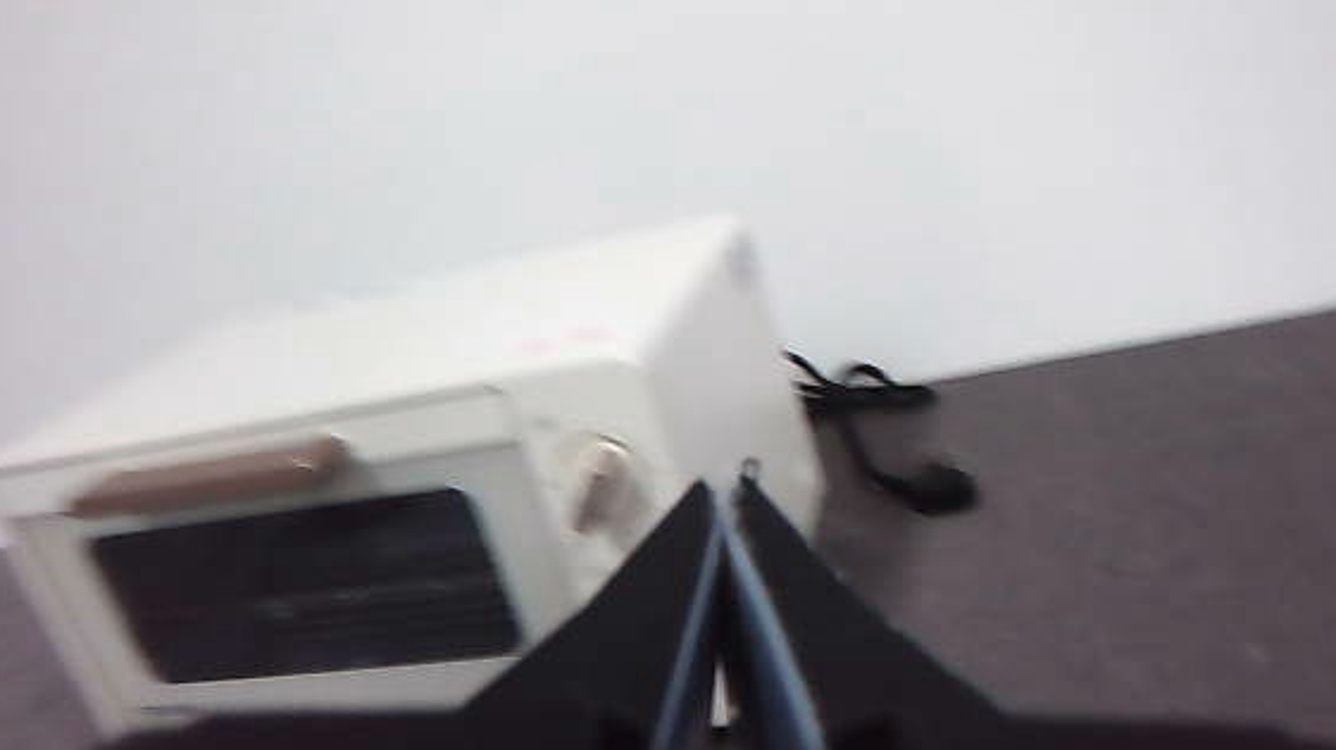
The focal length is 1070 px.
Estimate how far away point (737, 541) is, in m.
0.111
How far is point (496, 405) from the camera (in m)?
0.446
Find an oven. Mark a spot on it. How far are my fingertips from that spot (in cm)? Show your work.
Where the fingertips would meet: at (730, 503), depth ≈ 13.4 cm
Oven: at (377, 491), depth ≈ 47.9 cm
Forward = object depth - fingertip depth = 47.9 - 13.4 = 34.5 cm
Right of the fingertips ≈ -15.7 cm
Down from the fingertips ≈ 6.1 cm
Total distance = sqrt(forward^2 + right^2 + down^2) = sqrt(34.5^2 + (-15.7)^2 + 6.1^2) = 38.4 cm
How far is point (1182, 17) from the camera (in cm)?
73.3
